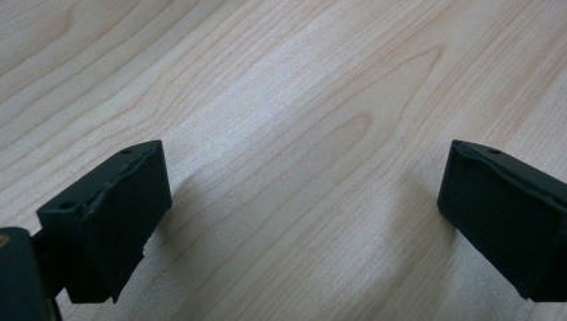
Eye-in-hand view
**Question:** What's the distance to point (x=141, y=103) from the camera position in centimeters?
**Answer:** 11.4 centimetres

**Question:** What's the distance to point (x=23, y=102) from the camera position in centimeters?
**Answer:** 11.3 centimetres

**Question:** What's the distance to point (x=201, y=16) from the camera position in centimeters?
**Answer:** 13.1 centimetres

